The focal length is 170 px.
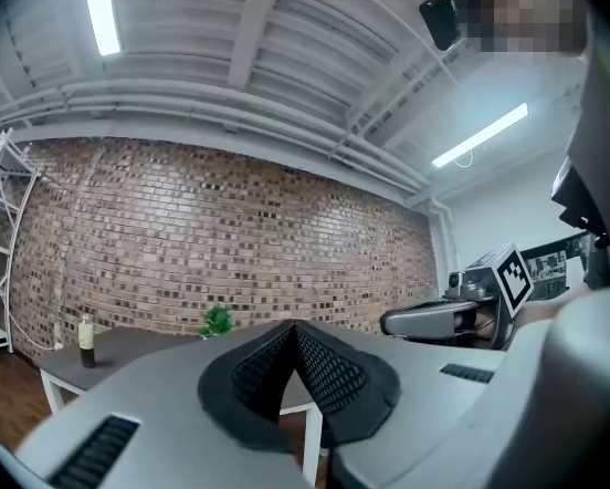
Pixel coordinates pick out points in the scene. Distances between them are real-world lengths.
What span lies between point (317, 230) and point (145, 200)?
60.68 inches

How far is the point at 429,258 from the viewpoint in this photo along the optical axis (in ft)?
8.376

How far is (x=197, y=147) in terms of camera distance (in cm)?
122.8

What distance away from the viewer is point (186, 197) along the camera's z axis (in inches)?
44.52

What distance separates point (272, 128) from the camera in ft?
4.287

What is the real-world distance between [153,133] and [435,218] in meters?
4.289

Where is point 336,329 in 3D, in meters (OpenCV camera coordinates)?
(0.020, 0.053, 0.098)

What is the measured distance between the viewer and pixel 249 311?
119.9 cm

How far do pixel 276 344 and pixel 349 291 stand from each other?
5.542 ft

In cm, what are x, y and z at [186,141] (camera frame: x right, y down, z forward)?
(-110.7, -96.1, 117.9)

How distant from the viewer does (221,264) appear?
1.176 meters

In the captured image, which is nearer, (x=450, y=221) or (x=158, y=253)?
(x=158, y=253)

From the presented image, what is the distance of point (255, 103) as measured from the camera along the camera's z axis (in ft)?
3.401

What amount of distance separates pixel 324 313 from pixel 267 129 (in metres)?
1.768

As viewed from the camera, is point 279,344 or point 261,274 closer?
point 279,344

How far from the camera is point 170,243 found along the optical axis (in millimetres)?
1027

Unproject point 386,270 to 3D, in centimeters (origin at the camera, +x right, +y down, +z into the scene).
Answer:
(100.3, 32.7, 195.9)

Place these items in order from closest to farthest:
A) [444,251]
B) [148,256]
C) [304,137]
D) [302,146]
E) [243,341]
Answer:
1. [243,341]
2. [148,256]
3. [304,137]
4. [302,146]
5. [444,251]

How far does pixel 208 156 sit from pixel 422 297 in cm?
329.6

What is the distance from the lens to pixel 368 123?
1316mm

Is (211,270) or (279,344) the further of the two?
(211,270)

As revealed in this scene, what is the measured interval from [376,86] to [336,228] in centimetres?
140.4

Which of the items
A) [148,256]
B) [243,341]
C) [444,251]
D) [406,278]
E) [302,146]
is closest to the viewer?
[243,341]
